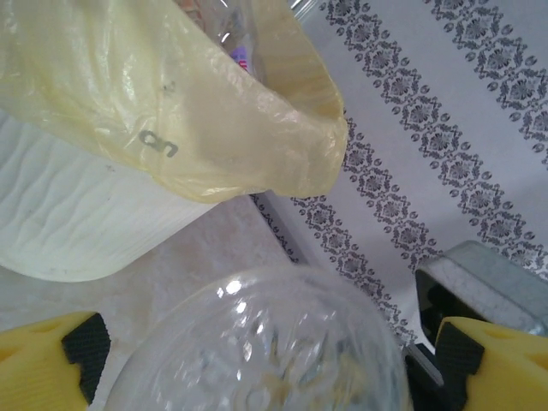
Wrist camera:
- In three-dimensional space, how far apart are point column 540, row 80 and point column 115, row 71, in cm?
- Estimated: 59.7 cm.
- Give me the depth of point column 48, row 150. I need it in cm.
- About 20.6 cm.
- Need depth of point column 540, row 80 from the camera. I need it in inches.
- I'd say 19.5 in.
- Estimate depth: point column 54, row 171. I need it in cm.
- Around 21.8 cm.
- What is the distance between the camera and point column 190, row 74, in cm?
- Estimated at 16.0 cm.
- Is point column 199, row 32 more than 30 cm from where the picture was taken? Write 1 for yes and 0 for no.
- 0
